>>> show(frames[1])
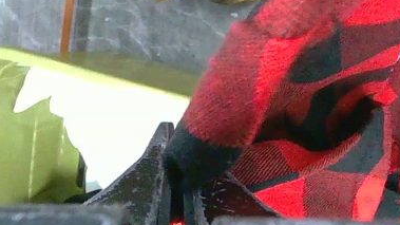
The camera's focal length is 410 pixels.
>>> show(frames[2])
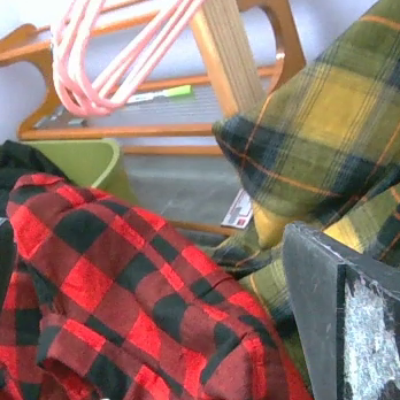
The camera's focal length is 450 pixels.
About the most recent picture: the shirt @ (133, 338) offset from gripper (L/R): 0.026 m left
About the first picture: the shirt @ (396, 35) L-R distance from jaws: 0.080 m right
